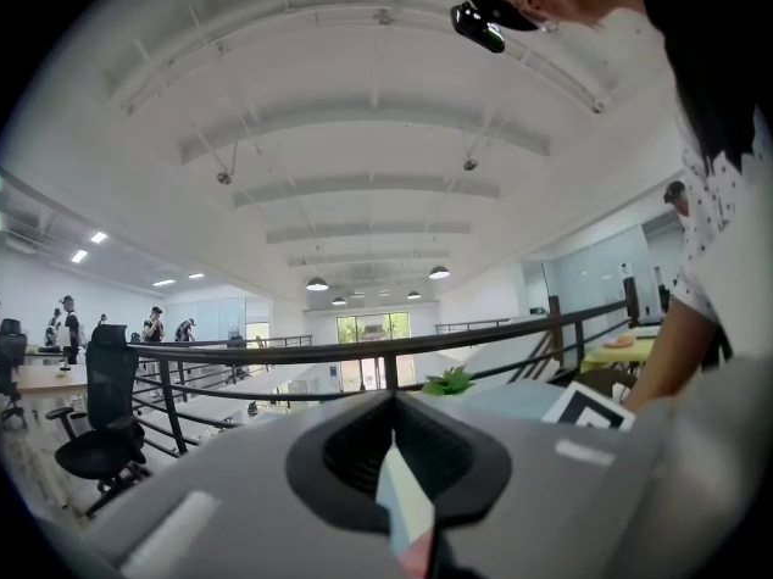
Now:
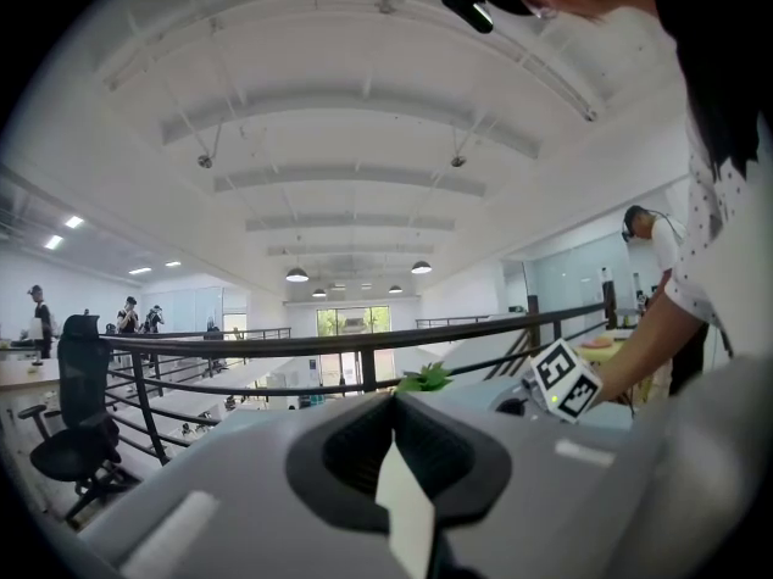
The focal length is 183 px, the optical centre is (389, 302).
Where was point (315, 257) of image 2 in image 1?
[334, 266]
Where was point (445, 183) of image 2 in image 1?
[459, 187]
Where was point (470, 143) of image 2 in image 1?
[480, 145]
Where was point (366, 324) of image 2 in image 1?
[385, 331]
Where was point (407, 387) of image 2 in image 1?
[430, 390]
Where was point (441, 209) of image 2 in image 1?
[456, 212]
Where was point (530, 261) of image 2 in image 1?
[550, 261]
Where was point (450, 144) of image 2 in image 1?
[461, 148]
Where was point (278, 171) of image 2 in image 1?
[295, 184]
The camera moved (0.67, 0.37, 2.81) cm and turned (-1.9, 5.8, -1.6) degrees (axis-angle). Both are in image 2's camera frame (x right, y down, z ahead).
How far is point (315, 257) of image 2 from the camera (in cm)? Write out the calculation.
Match in image 1: (334, 266)
Lens distortion: small
With the camera's turn undone = (334, 266) rotated by (1.9, -5.8, 1.6) degrees = (314, 256)
Disparity in x = 314 - 315 = -1 px, too small to triangulate
Depth by eye: about 601.3 cm
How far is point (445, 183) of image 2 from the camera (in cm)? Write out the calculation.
Match in image 1: (459, 187)
Lens distortion: too large to triangulate
Depth by eye: about 345.6 cm
